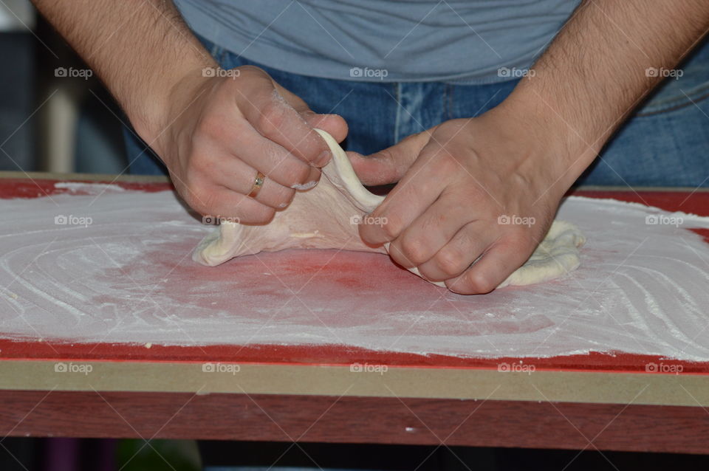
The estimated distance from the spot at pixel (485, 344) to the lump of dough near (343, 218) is 174 millimetres.
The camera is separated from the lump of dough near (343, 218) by 763 millimetres.
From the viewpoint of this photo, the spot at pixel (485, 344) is 629 millimetres away.
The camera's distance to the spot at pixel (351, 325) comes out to 650 millimetres.
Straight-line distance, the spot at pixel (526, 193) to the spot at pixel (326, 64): 236 millimetres.
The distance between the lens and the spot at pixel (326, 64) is 886 millimetres.
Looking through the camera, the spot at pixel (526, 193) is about 727 millimetres away.
